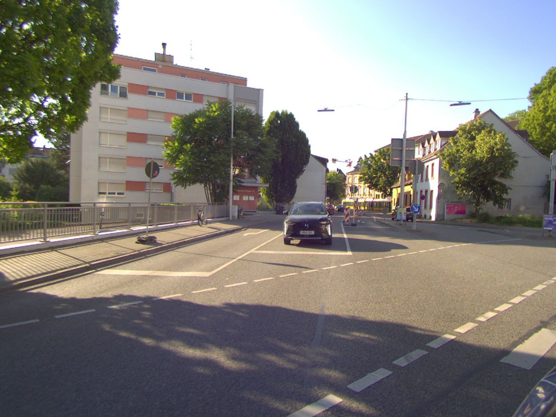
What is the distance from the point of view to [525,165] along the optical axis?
1473 inches

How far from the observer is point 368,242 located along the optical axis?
13780mm

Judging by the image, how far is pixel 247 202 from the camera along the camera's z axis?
155 feet

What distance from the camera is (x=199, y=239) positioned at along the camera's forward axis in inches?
598

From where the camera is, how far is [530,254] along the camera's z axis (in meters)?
11.4

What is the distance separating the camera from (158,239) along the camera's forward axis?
1352cm

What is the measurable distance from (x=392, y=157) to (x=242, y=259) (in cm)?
1925

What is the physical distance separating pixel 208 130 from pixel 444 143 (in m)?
28.0

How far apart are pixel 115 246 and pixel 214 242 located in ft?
13.0

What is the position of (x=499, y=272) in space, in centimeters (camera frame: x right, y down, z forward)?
(497, 137, 807)

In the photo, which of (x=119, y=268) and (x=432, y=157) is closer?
(x=119, y=268)

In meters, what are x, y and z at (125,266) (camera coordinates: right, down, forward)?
(-3.81, 1.39, 8.72)

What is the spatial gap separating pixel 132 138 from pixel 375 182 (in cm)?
5550

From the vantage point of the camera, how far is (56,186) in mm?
50982

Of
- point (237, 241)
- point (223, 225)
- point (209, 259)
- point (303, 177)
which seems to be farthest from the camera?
point (303, 177)

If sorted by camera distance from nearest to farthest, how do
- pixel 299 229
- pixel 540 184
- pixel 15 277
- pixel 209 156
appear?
pixel 15 277, pixel 299 229, pixel 209 156, pixel 540 184

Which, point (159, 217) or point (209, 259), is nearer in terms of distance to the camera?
point (209, 259)

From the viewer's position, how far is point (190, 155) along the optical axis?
1028 inches

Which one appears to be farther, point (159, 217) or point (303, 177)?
point (303, 177)

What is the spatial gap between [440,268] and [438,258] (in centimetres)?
167

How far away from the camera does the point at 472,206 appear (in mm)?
37757

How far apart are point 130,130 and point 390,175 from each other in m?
53.8

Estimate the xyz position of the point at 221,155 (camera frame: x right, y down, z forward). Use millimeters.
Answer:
(-4198, -3734, 25731)
